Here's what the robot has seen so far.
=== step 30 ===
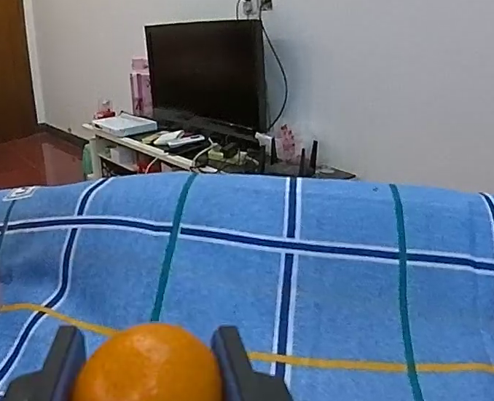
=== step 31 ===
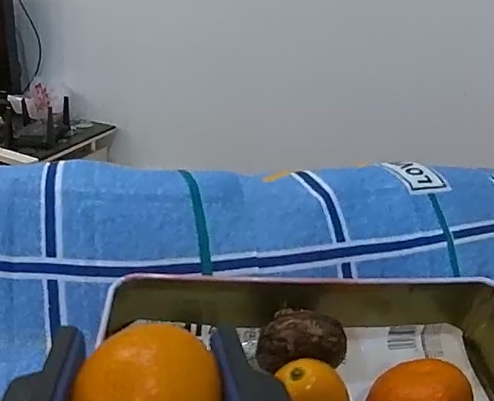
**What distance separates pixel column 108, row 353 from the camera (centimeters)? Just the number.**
8.9

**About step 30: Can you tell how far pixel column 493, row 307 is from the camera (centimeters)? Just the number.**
26.5

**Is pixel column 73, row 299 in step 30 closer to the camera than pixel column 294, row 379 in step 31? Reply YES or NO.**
NO

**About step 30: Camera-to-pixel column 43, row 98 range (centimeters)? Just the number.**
390.3

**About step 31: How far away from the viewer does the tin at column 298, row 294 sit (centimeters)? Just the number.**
19.9

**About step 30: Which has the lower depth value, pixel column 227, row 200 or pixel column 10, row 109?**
pixel column 227, row 200

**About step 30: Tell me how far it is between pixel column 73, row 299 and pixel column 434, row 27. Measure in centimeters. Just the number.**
132.7

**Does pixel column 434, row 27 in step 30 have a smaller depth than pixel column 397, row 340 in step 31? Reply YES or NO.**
NO

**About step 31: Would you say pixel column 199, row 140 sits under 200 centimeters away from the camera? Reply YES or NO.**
YES

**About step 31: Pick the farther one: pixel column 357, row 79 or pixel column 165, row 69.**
pixel column 165, row 69

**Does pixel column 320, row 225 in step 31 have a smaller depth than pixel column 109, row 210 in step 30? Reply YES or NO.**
YES

